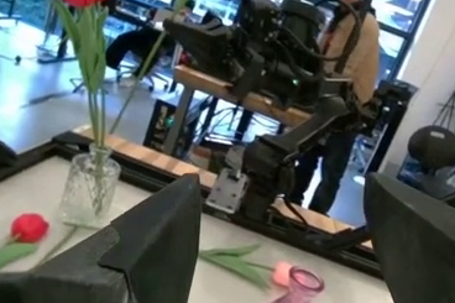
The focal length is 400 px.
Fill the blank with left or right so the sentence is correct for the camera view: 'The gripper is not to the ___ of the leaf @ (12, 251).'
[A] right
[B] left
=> [B] left
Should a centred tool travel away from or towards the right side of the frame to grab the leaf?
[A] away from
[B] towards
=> [A] away from
